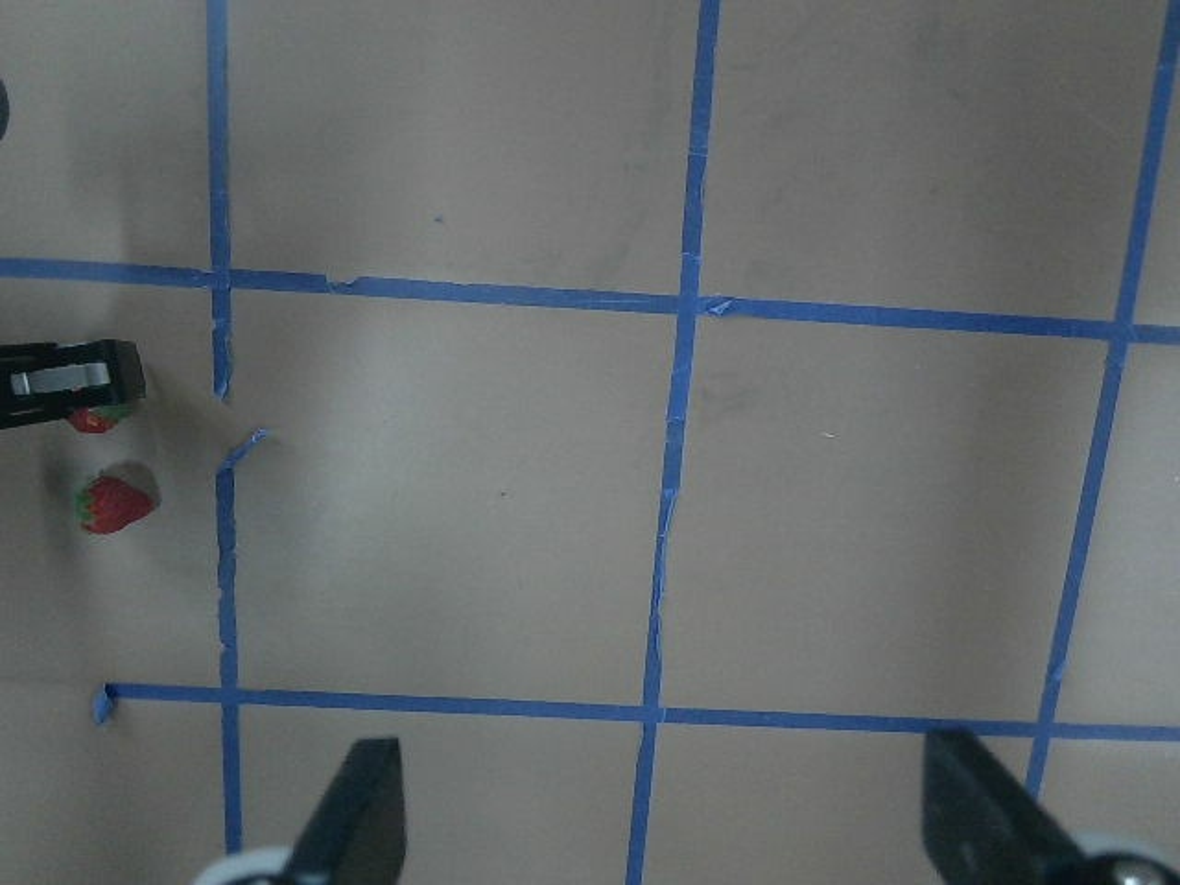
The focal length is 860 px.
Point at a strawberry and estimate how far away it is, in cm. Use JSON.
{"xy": [113, 506], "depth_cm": 43.9}
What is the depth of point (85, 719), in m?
0.493
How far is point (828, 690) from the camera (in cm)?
50.0
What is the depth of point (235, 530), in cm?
47.0
